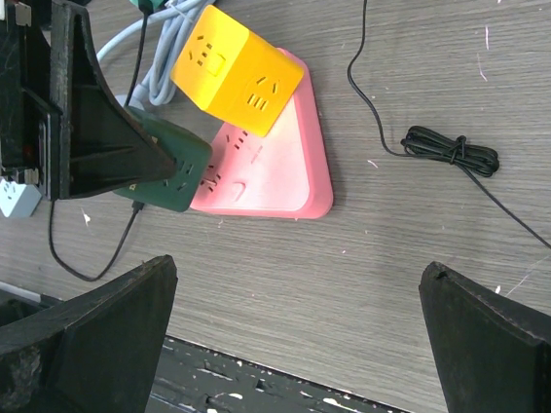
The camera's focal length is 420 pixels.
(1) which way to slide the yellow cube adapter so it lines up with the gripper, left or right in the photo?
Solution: right
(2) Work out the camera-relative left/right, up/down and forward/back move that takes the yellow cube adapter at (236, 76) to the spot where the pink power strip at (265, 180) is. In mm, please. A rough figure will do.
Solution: right 15 millimetres, down 63 millimetres and forward 42 millimetres
